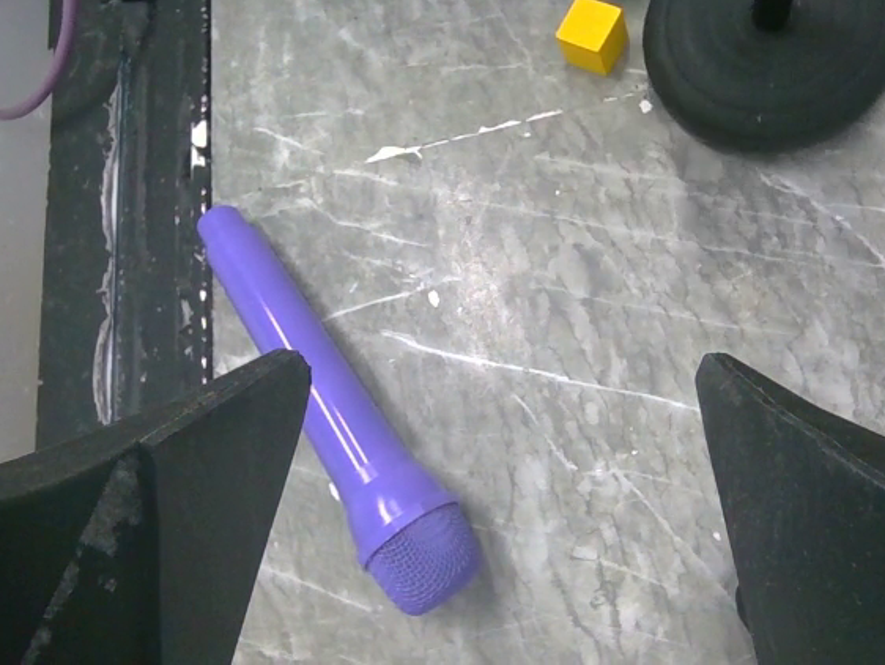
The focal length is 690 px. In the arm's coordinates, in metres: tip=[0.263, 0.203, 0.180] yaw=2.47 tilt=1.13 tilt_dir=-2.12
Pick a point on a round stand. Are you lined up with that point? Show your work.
Round stand: pixel (762, 90)
Spot straight below the gripper: (614, 413)
Gap right in the picture ~ 0.075 m
Gap up in the picture ~ 0.139 m
Picture right, in the arm's axes = (cos(yaw), sin(yaw)) = (cos(2.47), sin(2.47)) = (-0.783, 0.622)
Picture up, in the arm's axes = (-sin(yaw), cos(yaw)) = (-0.622, -0.783)
Move = gap right * picture right + gap up * picture up = 0.075 * (-0.783, 0.622) + 0.139 * (-0.622, -0.783) = (-0.145, -0.062) m
New position = tip + move = (0.263, 0.203) + (-0.145, -0.062) = (0.118, 0.141) m
Distance to move = sqrt((-0.145)**2 + (-0.062)**2) = 0.158 m
Lined up (within 0.02 m)? 0.158 >= 0.02, so no
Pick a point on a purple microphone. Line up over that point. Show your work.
Purple microphone: pixel (419, 555)
Spot straight below the gripper: (614, 413)
Gap right in the picture ~ -0.074 m
Gap up in the picture ~ -0.058 m
Picture right, in the arm's axes = (cos(yaw), sin(yaw)) = (cos(2.47), sin(2.47)) = (-0.783, 0.622)
Picture up, in the arm's axes = (-sin(yaw), cos(yaw)) = (-0.622, -0.783)
Move = gap right * picture right + gap up * picture up = -0.074 * (-0.783, 0.622) + (-0.058) * (-0.622, -0.783) = (0.094, -0.001) m
New position = tip + move = (0.263, 0.203) + (0.094, -0.001) = (0.357, 0.202) m
Distance to move = sqrt(0.094**2 + (-0.001)**2) = 0.094 m
Lined up already (within 0.02 m)? 0.094 >= 0.02, so no
